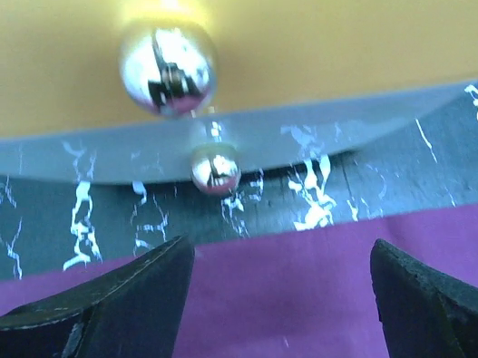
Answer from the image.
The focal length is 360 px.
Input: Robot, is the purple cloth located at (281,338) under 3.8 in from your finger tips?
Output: Yes
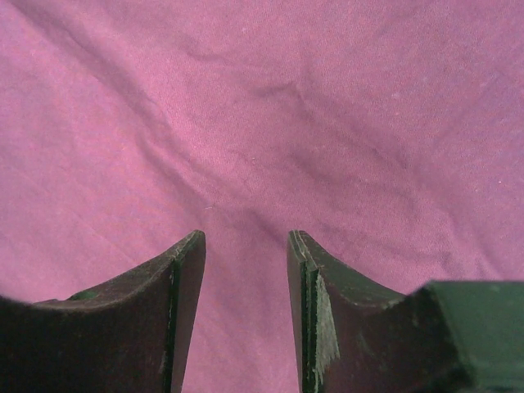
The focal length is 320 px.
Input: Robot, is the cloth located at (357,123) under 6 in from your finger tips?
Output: Yes
